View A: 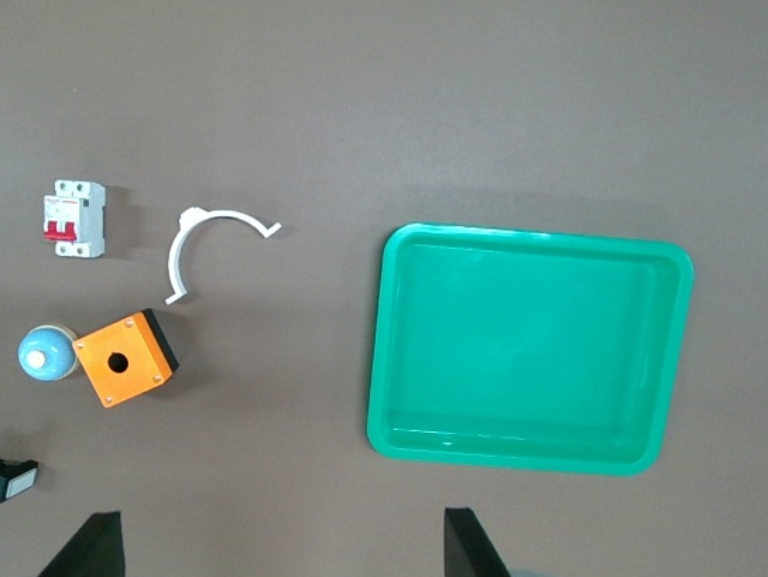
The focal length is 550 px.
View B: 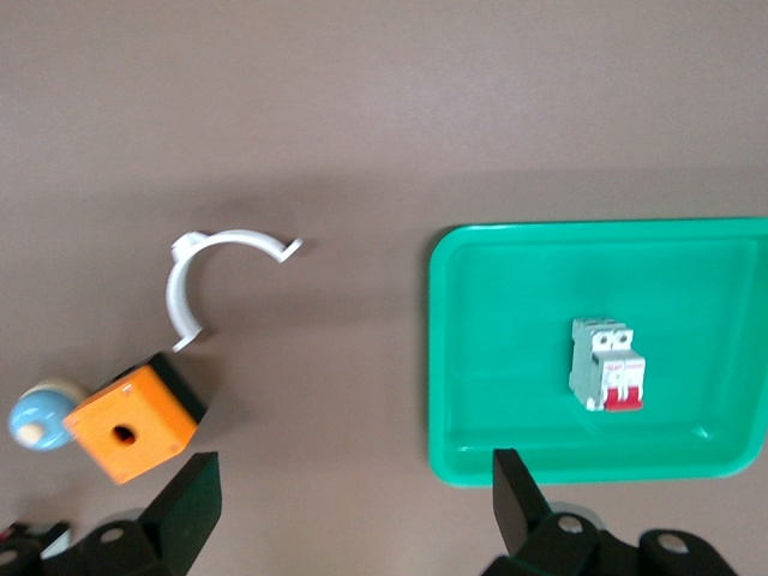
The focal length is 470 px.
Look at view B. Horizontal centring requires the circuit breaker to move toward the left.
